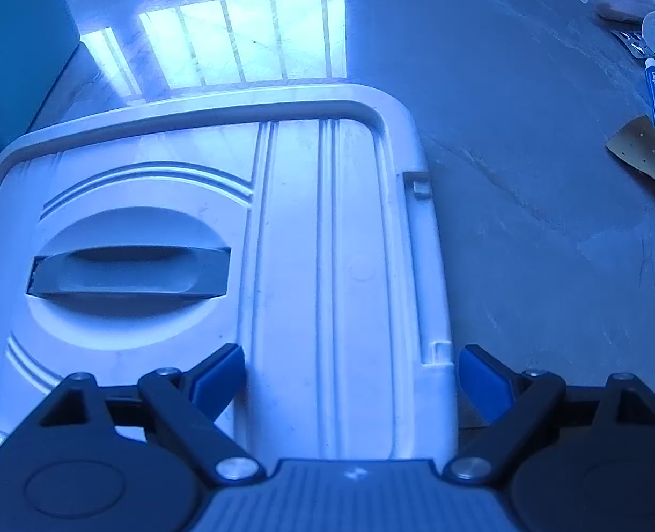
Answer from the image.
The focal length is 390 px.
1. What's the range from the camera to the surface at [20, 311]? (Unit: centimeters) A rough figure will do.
16 centimeters
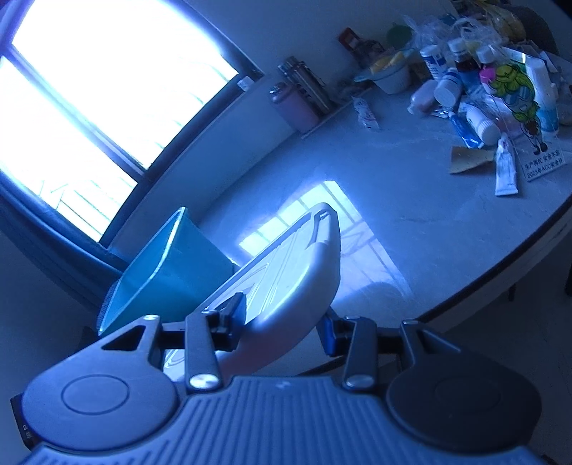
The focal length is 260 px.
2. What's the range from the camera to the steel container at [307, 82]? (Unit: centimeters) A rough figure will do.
72 centimeters
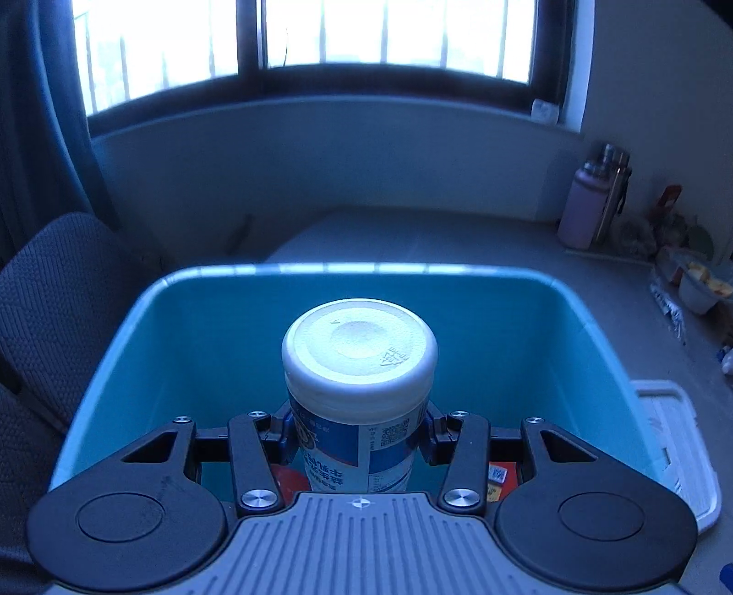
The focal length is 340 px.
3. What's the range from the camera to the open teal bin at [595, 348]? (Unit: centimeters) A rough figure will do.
18 centimeters
